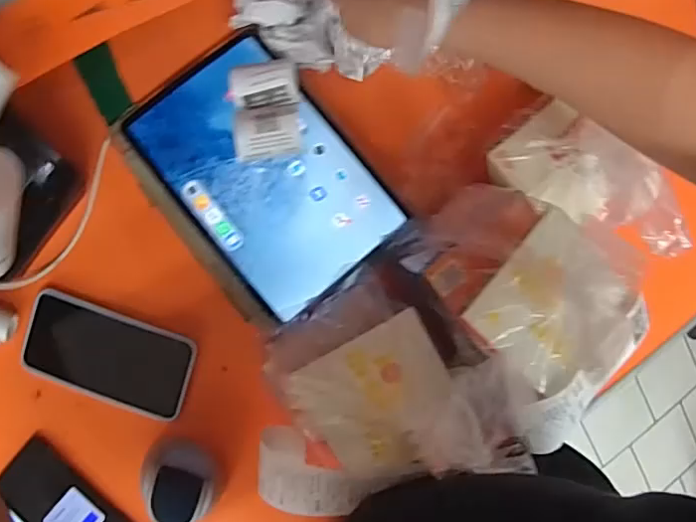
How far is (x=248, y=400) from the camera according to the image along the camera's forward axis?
1.788 feet

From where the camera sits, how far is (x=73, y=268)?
52.5cm

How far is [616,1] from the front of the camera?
2.088 ft

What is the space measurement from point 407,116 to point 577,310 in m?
0.273

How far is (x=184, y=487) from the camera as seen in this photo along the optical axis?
47.3cm

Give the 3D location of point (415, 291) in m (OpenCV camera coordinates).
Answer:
(0.052, 0.024, 0.472)

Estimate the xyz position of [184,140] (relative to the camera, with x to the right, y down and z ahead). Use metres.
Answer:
(-0.152, -0.110, 0.546)

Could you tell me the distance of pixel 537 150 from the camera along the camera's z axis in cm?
54.0

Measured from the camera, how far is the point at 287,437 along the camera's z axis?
471mm

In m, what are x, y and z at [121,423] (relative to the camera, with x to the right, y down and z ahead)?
(-0.209, 0.151, 0.524)

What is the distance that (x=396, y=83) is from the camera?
590 mm

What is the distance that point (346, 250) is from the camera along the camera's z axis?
55.9 centimetres

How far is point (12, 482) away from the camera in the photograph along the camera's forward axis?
483 millimetres

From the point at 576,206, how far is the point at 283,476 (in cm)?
35.3

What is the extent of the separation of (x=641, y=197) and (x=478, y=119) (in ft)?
0.604

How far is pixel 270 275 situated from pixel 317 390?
142 millimetres
